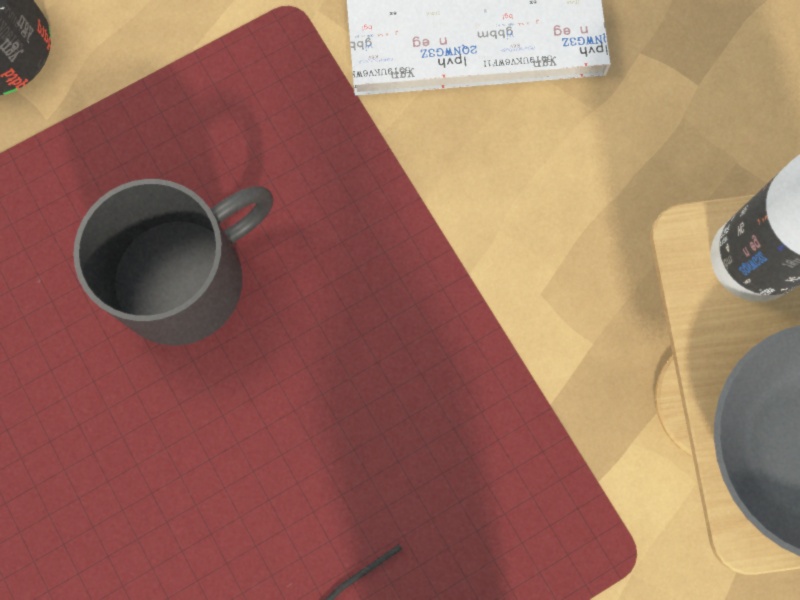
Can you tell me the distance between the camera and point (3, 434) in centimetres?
61.0

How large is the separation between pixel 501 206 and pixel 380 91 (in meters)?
0.113

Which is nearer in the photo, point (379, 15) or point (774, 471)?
point (774, 471)

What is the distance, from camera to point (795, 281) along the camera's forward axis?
46.1cm

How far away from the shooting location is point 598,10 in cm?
65.5

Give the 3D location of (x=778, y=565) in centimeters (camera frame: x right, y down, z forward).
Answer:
(18.2, 12.8, 47.3)

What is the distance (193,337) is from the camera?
2.004ft

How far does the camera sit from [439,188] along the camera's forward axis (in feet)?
2.120

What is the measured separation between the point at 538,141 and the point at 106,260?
11.35 inches

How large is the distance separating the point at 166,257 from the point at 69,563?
196 mm

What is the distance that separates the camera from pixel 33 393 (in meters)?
0.616

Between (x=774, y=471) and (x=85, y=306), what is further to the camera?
(x=85, y=306)

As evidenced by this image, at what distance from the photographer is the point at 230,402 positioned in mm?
614

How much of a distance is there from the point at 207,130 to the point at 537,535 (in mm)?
336

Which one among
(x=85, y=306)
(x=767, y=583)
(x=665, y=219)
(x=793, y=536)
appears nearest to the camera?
(x=793, y=536)

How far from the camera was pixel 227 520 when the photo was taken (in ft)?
1.962

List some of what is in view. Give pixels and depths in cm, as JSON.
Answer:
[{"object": "mug", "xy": [165, 257], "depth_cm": 63.1}]

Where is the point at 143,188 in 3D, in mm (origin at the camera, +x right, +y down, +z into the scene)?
(-149, -65, 573)
